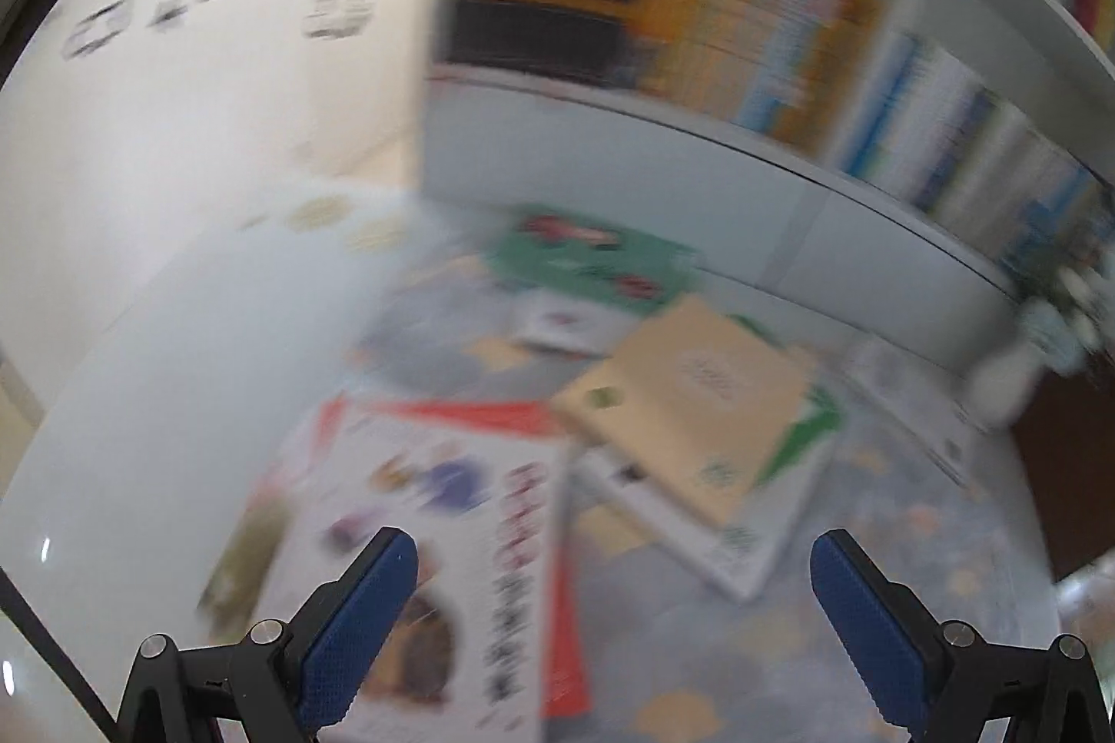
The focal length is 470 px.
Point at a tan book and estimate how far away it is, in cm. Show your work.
Position in the image: (693, 398)
Edge pixels: (620, 343), (769, 456)
Span in the image = √((769 − 620)² + (456 − 343)²) = 187 px
Real span ≈ 16.4 cm
Distance = focal length × real span ÷ span in the image = 470 × 16.4 ÷ 187 = 41.2 cm
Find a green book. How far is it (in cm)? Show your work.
Position in the image: (565, 252)
Edge pixels: (506, 235), (690, 288)
Span in the image = √((690 − 506)² + (288 − 235)²) = 191 px
Real span ≈ 21.9 cm
Distance = focal length × real span ÷ span in the image = 470 × 21.9 ÷ 191 = 53.9 cm
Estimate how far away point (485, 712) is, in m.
0.214
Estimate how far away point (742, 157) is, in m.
0.476
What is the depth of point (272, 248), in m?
0.436
